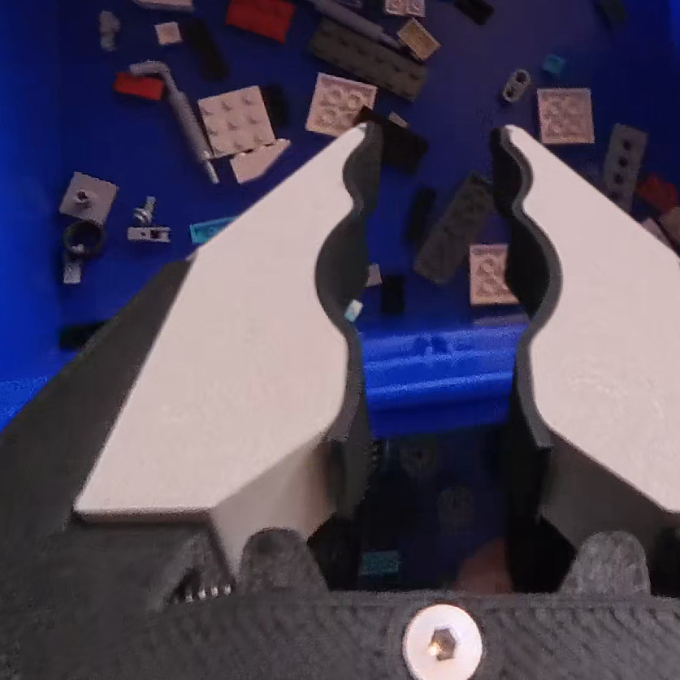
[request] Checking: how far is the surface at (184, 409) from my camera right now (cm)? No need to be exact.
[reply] About 8 centimeters from the camera.
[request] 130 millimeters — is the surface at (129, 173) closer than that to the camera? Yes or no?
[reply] no
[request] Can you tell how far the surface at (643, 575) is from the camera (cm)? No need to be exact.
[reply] 6 centimeters, roughly.
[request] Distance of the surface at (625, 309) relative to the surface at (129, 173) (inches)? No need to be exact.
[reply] Straight line: 9 inches.
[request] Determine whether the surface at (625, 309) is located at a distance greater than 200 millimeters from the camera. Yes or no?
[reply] no
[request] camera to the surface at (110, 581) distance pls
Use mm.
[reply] The camera is 68 millimeters from the surface at (110, 581).
